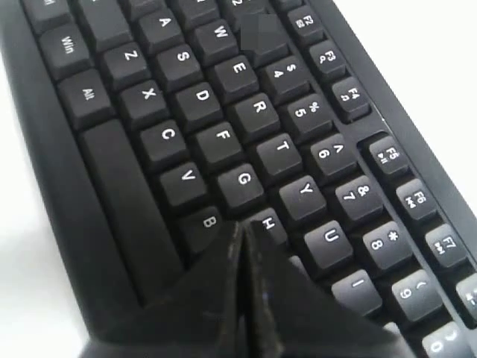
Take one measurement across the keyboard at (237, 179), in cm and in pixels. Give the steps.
Real size ≈ 15.8 cm
Opposite edges: (38, 179), (449, 179)
Apparent size = 449 − 38 = 411 px
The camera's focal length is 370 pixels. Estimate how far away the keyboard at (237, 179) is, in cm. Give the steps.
Distance from the camera = focal length × real size / apparent size = 370 × 15.8 / 411 = 14.2 cm
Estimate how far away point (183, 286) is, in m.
0.075
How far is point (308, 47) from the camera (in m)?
0.154
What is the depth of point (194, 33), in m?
0.154
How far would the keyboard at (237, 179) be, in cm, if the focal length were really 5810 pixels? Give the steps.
Distance from the camera = focal length × real size / apparent size = 5810 × 15.8 / 411 = 223.4 cm
